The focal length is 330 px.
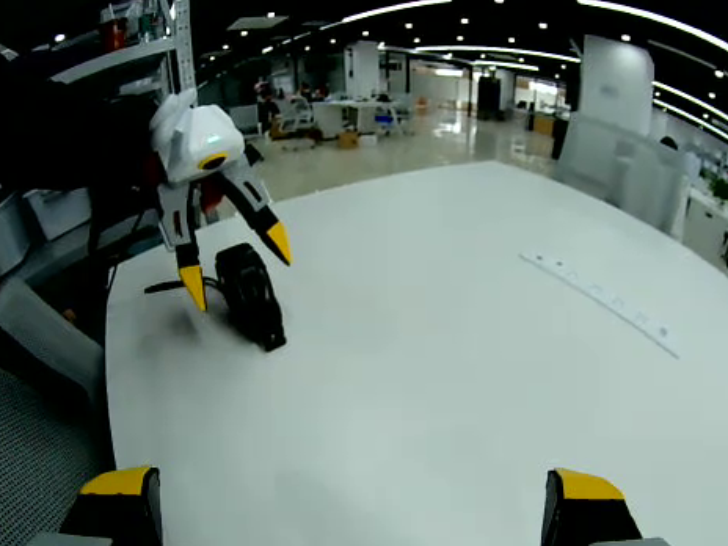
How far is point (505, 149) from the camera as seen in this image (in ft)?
14.115

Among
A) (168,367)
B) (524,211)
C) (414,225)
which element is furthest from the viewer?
(524,211)

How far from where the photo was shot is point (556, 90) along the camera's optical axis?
4.393 meters

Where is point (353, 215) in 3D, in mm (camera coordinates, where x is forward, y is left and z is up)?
(598, 18, 104)

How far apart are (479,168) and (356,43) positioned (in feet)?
17.232

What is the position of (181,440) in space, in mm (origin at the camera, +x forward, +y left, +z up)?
(225, 156, -139)

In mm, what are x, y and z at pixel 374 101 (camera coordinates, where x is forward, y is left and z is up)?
(4672, -171, 2680)

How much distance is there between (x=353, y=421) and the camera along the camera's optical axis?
248 millimetres

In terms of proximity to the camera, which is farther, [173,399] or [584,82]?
[584,82]

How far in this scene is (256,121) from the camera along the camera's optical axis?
3.867 m

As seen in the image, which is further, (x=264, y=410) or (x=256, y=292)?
(x=256, y=292)

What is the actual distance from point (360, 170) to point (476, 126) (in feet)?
9.393

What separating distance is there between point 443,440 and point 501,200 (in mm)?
596

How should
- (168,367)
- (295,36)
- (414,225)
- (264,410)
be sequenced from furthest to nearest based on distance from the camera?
1. (295,36)
2. (414,225)
3. (168,367)
4. (264,410)

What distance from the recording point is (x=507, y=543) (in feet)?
0.502

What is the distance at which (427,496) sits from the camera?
0.191m

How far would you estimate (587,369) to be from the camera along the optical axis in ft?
0.921

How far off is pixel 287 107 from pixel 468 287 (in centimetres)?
515.6

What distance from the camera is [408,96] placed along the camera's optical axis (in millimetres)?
4932

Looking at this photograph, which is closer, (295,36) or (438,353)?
(438,353)

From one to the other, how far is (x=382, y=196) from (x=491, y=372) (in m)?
0.477

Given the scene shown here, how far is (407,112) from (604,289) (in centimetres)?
518.5

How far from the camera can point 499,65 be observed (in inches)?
193.23
